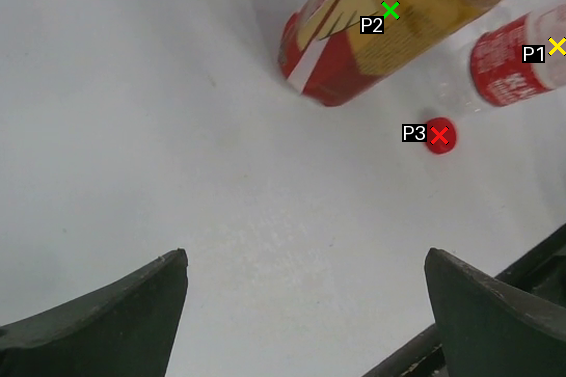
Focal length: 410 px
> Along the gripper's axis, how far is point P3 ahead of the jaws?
19.2 cm forward.
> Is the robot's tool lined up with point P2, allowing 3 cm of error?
no
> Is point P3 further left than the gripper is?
no
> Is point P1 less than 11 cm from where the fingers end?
no
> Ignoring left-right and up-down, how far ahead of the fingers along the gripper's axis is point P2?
About 12.6 cm along the axis.
